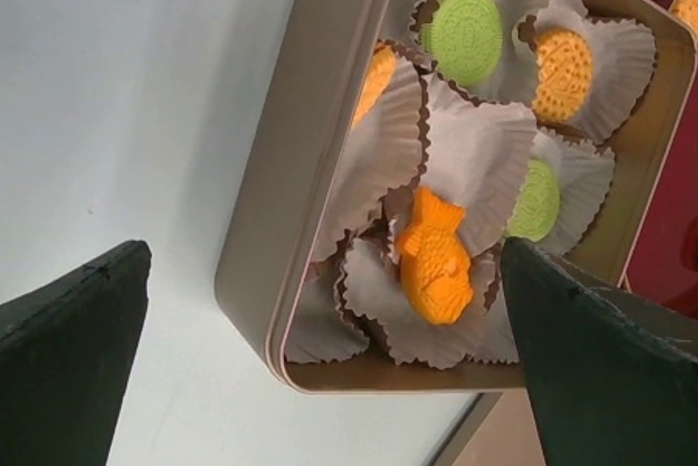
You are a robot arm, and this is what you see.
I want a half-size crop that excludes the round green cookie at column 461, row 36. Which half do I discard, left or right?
right
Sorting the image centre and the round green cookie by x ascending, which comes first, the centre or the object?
the centre
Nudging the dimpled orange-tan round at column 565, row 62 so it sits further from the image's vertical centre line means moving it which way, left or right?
right
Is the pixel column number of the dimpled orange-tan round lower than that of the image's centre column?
no
